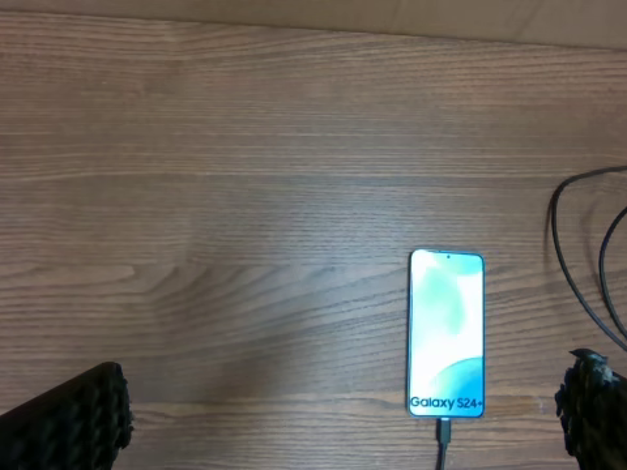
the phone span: 6 inches.
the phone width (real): 3 inches.
